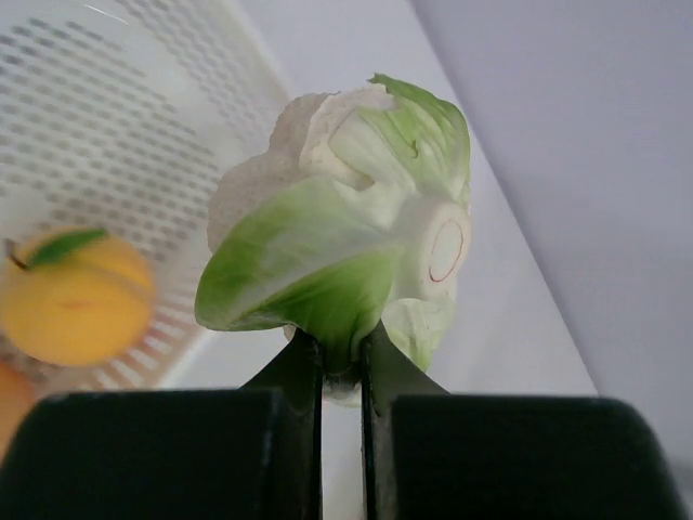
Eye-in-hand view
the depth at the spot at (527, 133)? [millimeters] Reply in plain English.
Relative to the camera, the spot at (527, 133) sits at a depth of 570 millimeters.
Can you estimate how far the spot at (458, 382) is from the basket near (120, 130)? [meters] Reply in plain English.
The segment joining the basket near (120, 130) and the spot at (458, 382) has a length of 0.468 meters.
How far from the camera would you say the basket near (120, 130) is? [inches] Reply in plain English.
From where the picture was taken, the basket near (120, 130) is about 11.9 inches away.
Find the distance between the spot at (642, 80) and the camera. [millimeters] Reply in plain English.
The distance from the camera to the spot at (642, 80) is 457 millimeters.
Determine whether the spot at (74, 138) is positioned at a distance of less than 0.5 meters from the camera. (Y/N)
Y
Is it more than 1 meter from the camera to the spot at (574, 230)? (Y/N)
N
